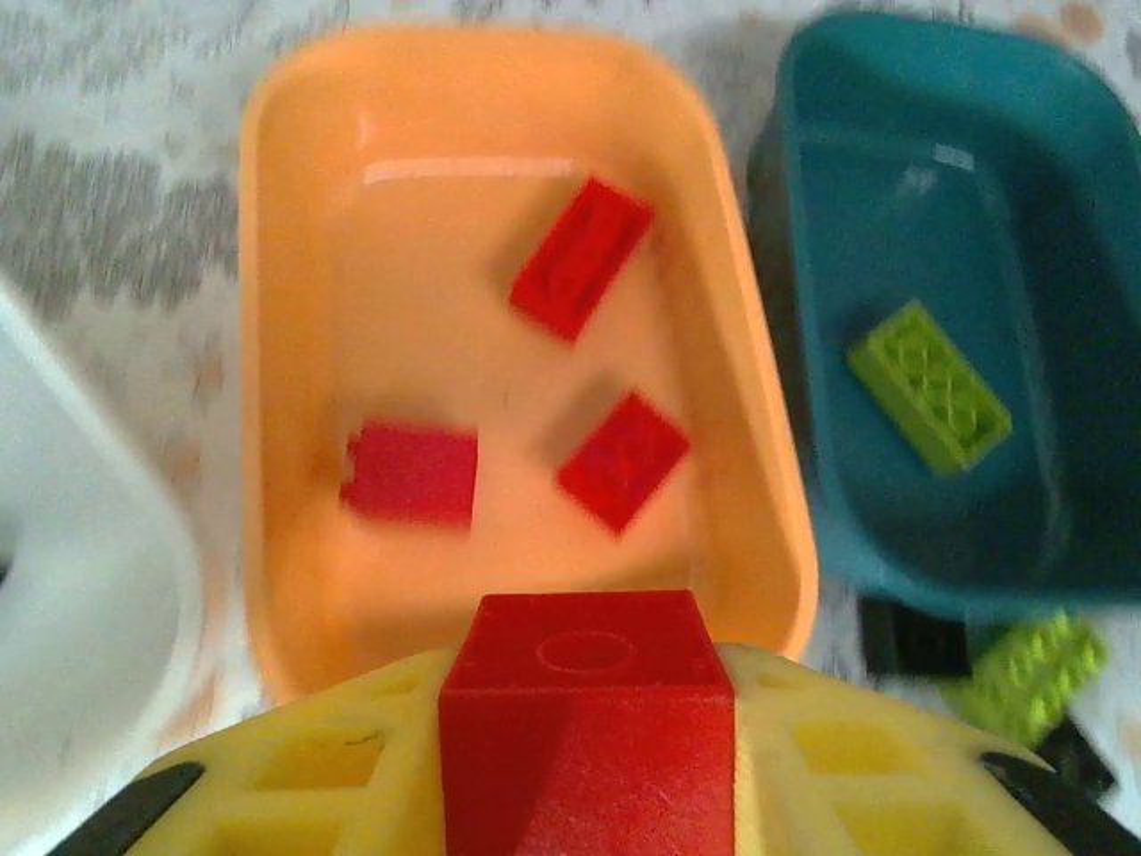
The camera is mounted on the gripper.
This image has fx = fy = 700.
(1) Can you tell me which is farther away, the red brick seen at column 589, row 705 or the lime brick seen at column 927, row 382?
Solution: It would be the lime brick.
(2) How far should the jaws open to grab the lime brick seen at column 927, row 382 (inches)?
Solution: 1.5 inches or so.
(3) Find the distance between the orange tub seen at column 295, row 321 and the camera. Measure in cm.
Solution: About 23.8 centimetres.
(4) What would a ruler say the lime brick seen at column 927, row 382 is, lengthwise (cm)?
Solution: I'd say 6.8 centimetres.
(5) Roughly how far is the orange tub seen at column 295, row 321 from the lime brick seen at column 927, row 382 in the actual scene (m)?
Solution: Roughly 0.250 metres in a straight line.
